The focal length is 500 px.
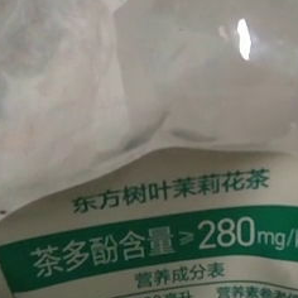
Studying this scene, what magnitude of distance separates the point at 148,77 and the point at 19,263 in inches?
6.69

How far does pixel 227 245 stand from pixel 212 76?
0.558ft

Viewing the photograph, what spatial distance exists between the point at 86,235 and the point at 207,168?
0.018 metres

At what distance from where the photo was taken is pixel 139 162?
0.061m

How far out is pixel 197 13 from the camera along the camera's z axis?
23.6cm

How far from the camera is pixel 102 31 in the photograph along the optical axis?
241 mm

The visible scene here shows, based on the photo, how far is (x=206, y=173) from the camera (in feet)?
0.199

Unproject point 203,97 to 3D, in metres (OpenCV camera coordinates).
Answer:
(0.025, -0.023, 0.223)

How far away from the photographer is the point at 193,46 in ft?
0.757

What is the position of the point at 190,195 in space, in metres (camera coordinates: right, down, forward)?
(0.005, 0.006, 0.061)

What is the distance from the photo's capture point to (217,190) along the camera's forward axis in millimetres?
61

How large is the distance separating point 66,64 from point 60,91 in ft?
0.045

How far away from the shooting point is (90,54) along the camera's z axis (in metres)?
0.238

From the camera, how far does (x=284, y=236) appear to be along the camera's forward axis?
0.202 feet

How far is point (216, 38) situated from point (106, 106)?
6.0 centimetres

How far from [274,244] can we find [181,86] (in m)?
0.169

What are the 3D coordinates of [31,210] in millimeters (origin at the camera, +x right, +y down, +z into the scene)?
(-14, 8, 63)

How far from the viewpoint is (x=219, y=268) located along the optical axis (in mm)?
63
